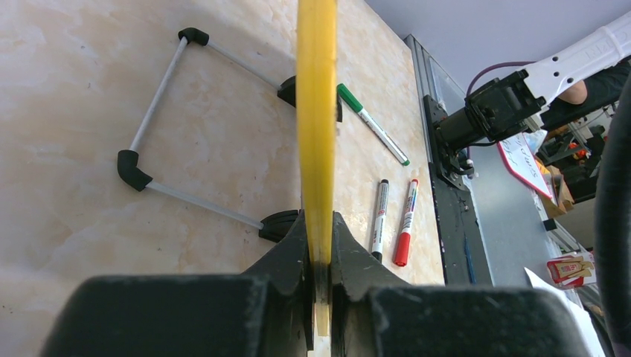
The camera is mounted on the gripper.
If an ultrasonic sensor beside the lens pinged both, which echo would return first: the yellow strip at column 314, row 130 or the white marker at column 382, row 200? the yellow strip
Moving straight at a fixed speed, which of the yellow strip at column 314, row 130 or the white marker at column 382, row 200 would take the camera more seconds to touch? the white marker
